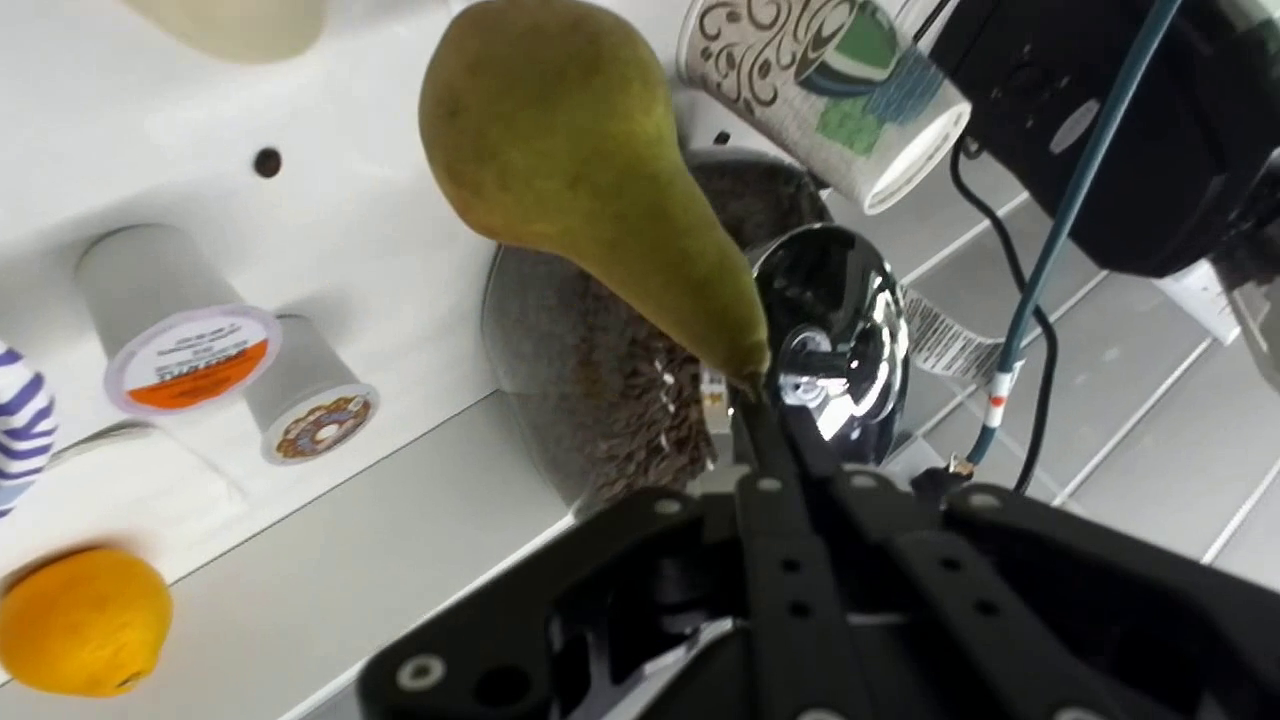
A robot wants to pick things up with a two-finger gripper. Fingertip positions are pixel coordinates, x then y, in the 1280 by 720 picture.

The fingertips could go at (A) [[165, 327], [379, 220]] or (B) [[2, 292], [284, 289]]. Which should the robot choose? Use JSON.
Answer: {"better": "B", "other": "finger_hits_object"}

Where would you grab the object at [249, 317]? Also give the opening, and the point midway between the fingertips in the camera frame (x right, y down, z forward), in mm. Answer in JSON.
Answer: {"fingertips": [[30, 352], [271, 253]], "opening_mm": 73, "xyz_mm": [-156, -21, 236]}

